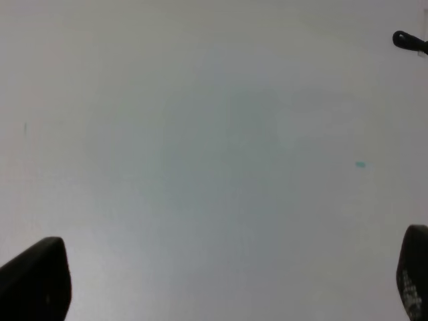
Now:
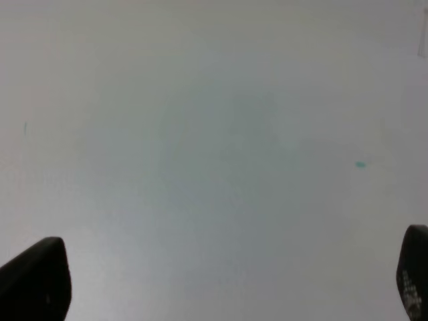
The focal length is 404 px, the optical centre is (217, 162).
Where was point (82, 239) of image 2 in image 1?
[82, 239]
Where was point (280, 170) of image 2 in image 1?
[279, 170]
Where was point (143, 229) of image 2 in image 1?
[143, 228]
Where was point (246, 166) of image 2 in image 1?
[245, 166]
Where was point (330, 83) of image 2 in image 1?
[329, 84]
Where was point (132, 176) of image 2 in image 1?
[131, 176]
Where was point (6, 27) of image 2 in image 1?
[5, 26]
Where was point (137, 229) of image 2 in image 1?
[137, 229]
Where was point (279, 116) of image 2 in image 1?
[278, 116]
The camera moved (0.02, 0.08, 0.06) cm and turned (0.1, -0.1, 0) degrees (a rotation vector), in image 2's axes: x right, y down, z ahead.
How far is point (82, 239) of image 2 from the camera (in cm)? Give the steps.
In image 1: (82, 239)
Lens distortion: small
Corrected for the turn = (82, 239) rotated by (-0.1, 0.1, 0) degrees = (83, 240)
Parallax in x = 83 − 82 = 1 px, too small to triangulate
Depth ≈ 31.5 cm
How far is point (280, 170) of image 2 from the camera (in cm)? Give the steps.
In image 1: (279, 170)
Lens distortion: small
Corrected for the turn = (279, 170) rotated by (-0.1, 0.1, 0) degrees = (280, 171)
Parallax in y = 171 − 170 = 1 px, too small to triangulate
Depth ≈ 35.1 cm
